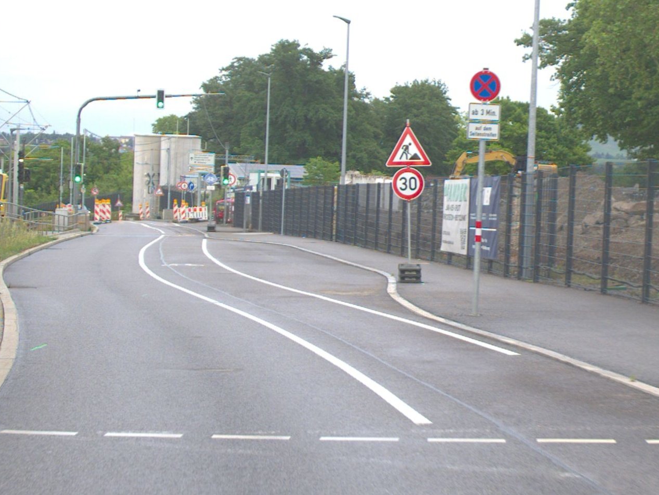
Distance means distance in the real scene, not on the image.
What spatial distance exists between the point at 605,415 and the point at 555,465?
224 centimetres

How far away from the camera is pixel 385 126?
1300 inches

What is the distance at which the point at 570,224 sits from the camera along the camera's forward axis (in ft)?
105

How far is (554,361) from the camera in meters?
16.9

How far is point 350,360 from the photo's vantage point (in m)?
17.0

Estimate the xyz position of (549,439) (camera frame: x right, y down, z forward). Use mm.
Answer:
(1409, 1221, 11409)

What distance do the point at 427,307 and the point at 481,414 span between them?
40.0ft

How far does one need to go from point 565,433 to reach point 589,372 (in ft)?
13.7

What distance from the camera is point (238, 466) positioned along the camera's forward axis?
1024cm

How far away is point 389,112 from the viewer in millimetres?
32762

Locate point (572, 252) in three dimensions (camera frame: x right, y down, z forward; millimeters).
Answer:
(4394, 88, 32182)

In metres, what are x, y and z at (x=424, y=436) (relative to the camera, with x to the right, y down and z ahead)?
(0.62, 1.23, 11.63)

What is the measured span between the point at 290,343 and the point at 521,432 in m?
7.24

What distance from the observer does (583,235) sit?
101ft

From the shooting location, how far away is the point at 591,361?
54.0ft

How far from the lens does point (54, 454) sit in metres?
10.8

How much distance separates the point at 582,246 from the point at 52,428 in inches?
787

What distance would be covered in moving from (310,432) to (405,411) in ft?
4.18
